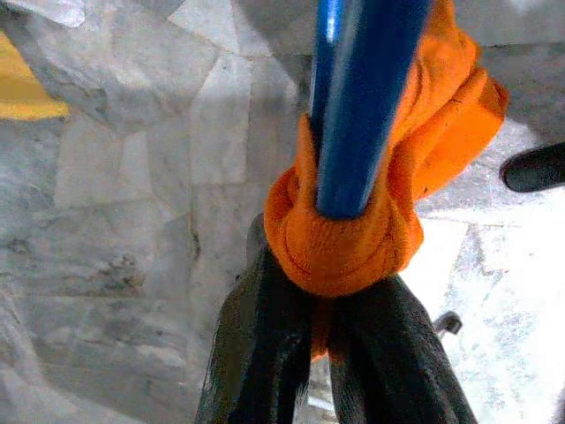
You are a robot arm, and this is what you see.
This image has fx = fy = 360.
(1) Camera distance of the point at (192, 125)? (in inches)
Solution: 32.0 inches
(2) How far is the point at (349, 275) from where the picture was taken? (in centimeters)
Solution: 6.1 centimeters
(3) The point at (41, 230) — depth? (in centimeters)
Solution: 111.7 centimeters
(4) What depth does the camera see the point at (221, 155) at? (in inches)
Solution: 31.8 inches
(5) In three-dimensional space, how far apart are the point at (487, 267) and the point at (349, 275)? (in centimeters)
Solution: 72.6 centimeters
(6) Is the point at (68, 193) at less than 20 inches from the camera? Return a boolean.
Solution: False
